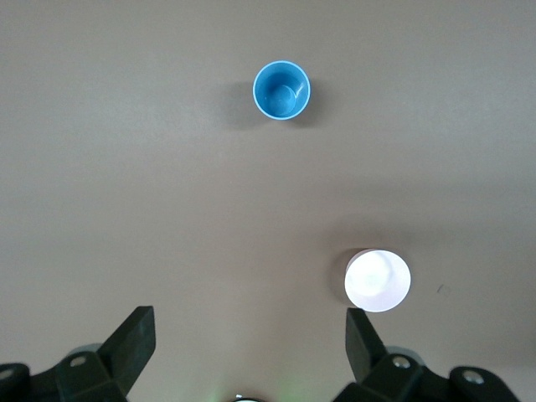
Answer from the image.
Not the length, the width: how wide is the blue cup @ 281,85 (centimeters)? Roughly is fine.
9 cm.

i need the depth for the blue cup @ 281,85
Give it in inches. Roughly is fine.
22 in.

